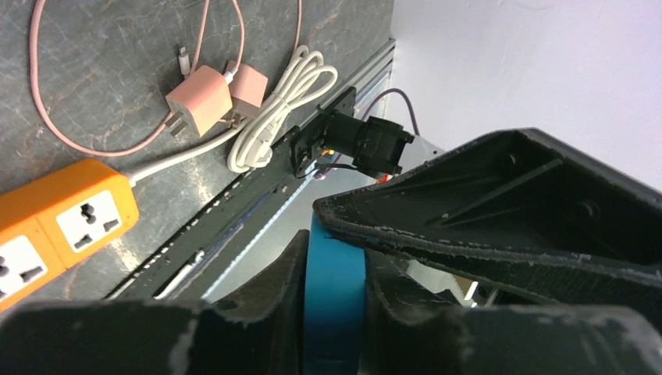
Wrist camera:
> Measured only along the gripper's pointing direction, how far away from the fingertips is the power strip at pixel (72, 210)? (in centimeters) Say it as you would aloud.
Four centimetres.
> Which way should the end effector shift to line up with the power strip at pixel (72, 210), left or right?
Left.
